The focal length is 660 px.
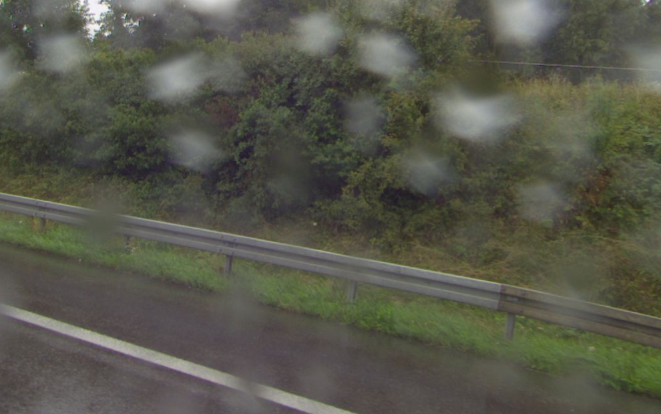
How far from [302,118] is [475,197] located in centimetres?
374

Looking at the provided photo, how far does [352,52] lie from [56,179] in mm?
8060

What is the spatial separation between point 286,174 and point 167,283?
14.1 ft

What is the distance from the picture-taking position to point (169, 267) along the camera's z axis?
9.85 m

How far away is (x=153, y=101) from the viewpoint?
48.2ft

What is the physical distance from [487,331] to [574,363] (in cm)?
108

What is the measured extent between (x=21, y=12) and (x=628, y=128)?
1622 centimetres

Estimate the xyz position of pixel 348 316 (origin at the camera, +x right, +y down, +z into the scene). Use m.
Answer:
(0.21, 1.36, 8.80)

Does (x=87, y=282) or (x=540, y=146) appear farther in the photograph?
(x=540, y=146)

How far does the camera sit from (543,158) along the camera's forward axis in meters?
13.1

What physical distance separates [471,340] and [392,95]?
5.36 metres

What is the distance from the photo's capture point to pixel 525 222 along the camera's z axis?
12.3 m

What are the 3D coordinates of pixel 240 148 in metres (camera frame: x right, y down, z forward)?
(-1.86, -1.17, 13.49)

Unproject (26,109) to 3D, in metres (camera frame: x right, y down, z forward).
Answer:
(-7.89, -2.43, 16.10)

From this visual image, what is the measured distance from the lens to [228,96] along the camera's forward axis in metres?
15.3

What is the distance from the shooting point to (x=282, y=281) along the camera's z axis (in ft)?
32.5

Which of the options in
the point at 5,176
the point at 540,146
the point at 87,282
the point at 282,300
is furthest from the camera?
the point at 5,176

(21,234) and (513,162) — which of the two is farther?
(513,162)

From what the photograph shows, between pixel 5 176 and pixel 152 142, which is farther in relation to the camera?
pixel 5 176

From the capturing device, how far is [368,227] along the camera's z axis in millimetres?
13120

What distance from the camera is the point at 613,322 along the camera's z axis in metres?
8.05

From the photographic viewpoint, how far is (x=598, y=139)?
12.3 meters

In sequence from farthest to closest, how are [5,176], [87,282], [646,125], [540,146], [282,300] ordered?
[5,176], [646,125], [540,146], [87,282], [282,300]
